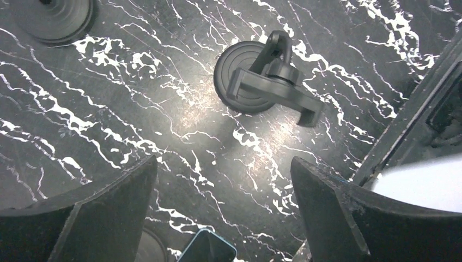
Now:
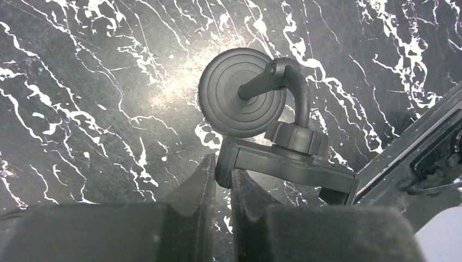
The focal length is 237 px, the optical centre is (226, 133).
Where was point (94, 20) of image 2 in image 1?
[139, 69]
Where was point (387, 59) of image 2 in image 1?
[378, 37]
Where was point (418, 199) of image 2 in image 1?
[442, 150]
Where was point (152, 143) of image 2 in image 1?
[202, 152]
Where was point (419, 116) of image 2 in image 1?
[422, 77]
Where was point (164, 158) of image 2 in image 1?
[213, 162]
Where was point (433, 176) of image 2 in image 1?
[451, 126]
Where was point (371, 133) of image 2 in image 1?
[381, 102]
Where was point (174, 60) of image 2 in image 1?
[204, 83]
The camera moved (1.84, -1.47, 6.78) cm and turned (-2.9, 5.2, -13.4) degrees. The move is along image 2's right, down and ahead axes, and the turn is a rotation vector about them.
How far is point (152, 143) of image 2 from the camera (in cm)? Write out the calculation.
Match in image 1: (202, 152)
Lens distortion: small
Without the rotation = (202, 152) rotated by (2.9, -5.2, 13.4) degrees = (178, 132)
Disparity in x = 178 - 152 = 26 px
Pixels from centre = 178 - 226 = -48 px
Depth = (focal length * move right - pixels from centre * move ahead) / disparity = (237 * 1.84 - (-48) * 6.78) / 26 = (436.08 - (-325.44)) / 26 = 761.52 / 26 = 29.3 cm
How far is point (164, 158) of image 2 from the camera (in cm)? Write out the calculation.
Match in image 1: (213, 162)
Lens distortion: small
Without the rotation = (213, 162) rotated by (2.9, -5.2, 13.4) degrees = (187, 144)
Disparity in x = 187 - 164 = 23 px
Pixels from centre = 187 - 226 = -39 px
Depth = (focal length * move right - pixels from centre * move ahead) / disparity = (237 * 1.84 - (-39) * 6.78) / 23 = (436.08 - (-264.42)) / 23 = 700.5 / 23 = 30.5 cm
